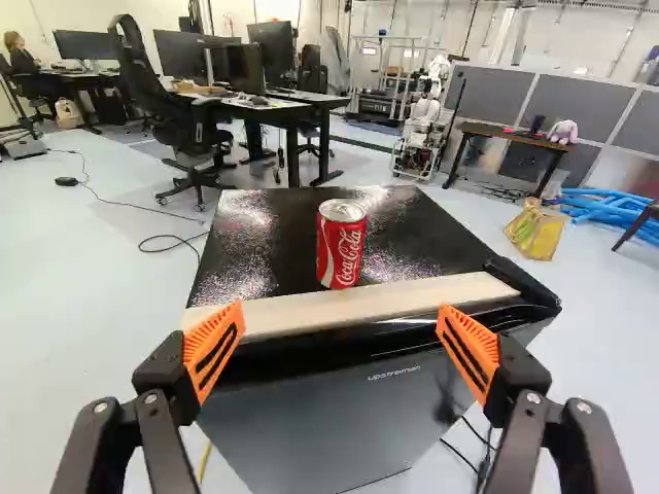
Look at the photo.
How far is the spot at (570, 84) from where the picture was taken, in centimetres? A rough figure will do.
about 235 centimetres
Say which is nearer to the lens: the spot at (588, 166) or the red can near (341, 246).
the red can near (341, 246)
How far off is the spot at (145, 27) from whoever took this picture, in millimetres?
about 3852 millimetres
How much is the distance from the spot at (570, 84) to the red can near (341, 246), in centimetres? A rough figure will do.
about 353 centimetres
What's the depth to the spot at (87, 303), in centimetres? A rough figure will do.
about 121 centimetres
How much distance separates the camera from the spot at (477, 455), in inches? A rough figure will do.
about 34 inches
